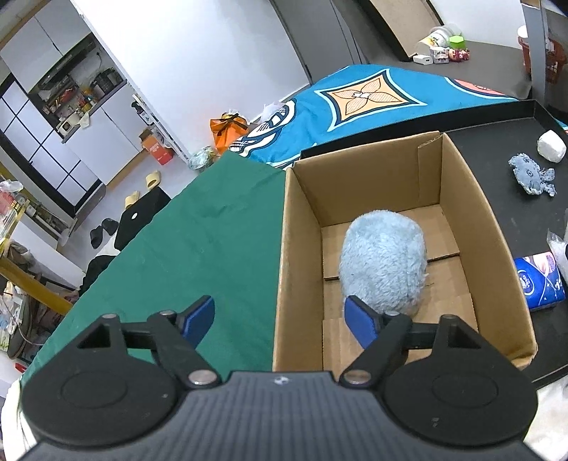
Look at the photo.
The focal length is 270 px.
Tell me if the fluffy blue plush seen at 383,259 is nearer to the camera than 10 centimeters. No
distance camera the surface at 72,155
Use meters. Around 2.176 meters.
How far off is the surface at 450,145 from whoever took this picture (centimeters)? Somewhere near 18.2 centimeters.
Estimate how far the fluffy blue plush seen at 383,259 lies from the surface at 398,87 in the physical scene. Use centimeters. I'd say 42.9 centimeters.
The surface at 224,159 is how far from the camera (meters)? Maybe 0.540 meters.
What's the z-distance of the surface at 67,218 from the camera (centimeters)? About 239.6 centimeters.
